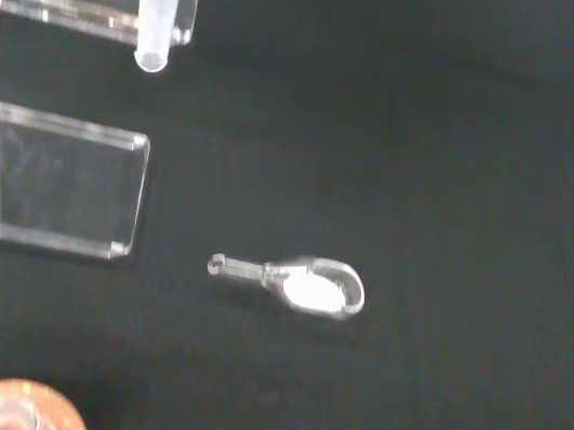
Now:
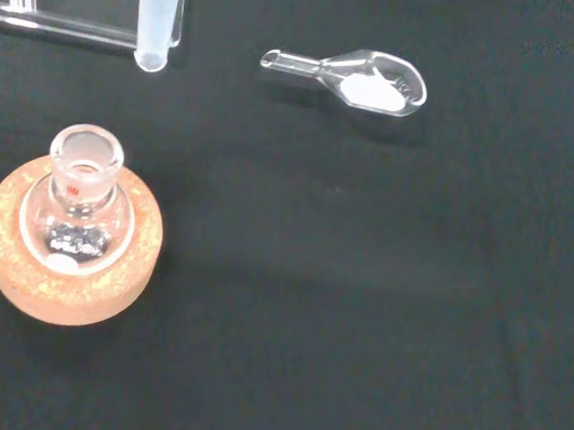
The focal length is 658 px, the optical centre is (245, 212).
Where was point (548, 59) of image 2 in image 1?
[490, 250]
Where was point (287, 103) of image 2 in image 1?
[231, 304]
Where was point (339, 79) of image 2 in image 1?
[282, 283]
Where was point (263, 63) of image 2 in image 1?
[210, 269]
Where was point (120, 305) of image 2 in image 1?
out of view
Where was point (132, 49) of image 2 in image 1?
[85, 254]
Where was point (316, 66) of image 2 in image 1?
[260, 271]
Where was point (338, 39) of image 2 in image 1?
[286, 235]
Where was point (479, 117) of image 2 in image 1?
[418, 313]
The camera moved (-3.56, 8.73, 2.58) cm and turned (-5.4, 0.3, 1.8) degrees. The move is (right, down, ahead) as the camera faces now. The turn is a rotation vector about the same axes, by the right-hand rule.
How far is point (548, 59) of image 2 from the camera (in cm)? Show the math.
Match in image 1: (490, 250)
Lens distortion: small
Corrected for the turn = (490, 250) rotated by (5.4, -0.3, -1.8) degrees = (486, 180)
Parallax in y = 180 − 59 = 121 px
Pixels from centre = 180 − 212 = -32 px
Depth = (focal length × move down − pixels from centre × move ahead) ÷ parallax = (658 × 8.73 − (-32) × 2.58) ÷ 121 = (5744.34 − (-82.56)) ÷ 121 = 5826.9 ÷ 121 = 48.2 cm
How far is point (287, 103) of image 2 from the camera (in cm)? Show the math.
Match in image 1: (231, 304)
Lens distortion: small
Corrected for the turn = (231, 304) rotated by (5.4, -0.3, -1.8) degrees = (230, 242)
Parallax in y = 242 − 103 = 139 px
Pixels from centre = 242 − 212 = 30 px
Depth = (focal length × move down − pixels from centre × move ahead) ÷ parallax = (658 × 8.73 − 30 × 2.58) ÷ 139 = (5744.34 − 77.4) ÷ 139 = 5666.94 ÷ 139 = 40.8 cm
